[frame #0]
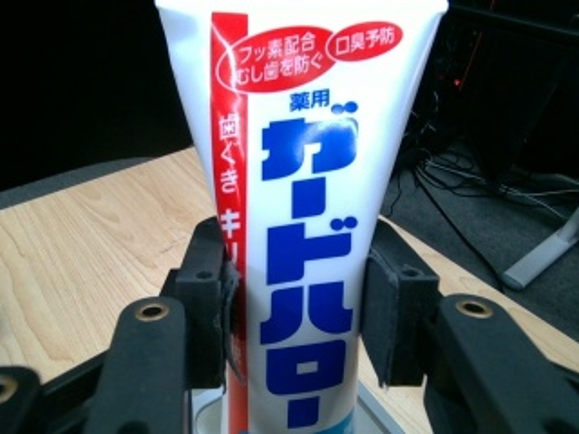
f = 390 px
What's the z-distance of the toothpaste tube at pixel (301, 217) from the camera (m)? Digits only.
0.078

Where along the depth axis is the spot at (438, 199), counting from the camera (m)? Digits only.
1.693

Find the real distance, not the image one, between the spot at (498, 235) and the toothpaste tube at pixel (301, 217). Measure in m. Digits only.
1.660

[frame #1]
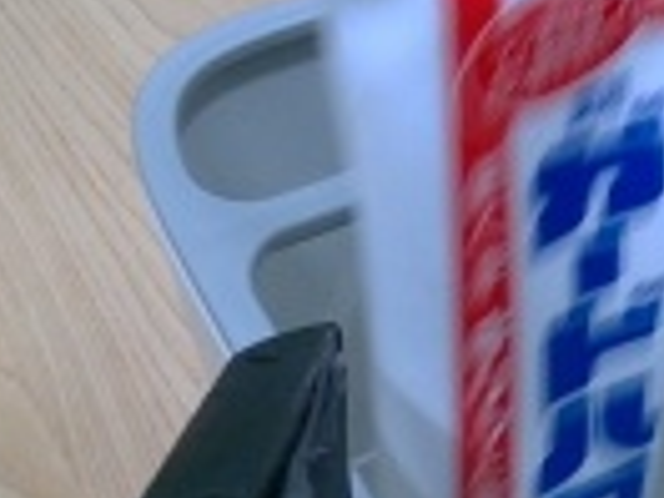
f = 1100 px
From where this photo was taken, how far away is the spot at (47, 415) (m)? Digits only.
0.260

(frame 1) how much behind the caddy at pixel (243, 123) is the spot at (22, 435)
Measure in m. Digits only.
0.089

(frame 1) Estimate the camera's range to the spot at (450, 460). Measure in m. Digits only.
0.131

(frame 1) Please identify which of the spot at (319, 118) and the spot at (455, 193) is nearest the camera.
spot at (455, 193)

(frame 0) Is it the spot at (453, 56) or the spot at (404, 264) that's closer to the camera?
spot at (404, 264)

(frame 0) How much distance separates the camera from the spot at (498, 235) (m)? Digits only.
1.542

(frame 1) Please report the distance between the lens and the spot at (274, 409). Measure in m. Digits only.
0.085

